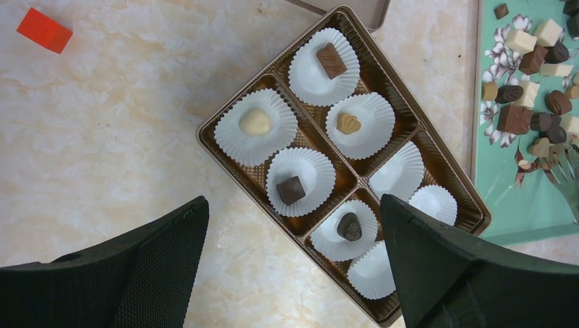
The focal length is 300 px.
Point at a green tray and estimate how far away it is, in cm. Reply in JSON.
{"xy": [525, 201], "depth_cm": 44.6}
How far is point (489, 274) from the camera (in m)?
0.065
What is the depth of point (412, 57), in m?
0.373
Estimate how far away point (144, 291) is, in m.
0.085
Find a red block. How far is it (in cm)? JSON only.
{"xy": [39, 27], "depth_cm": 25.9}
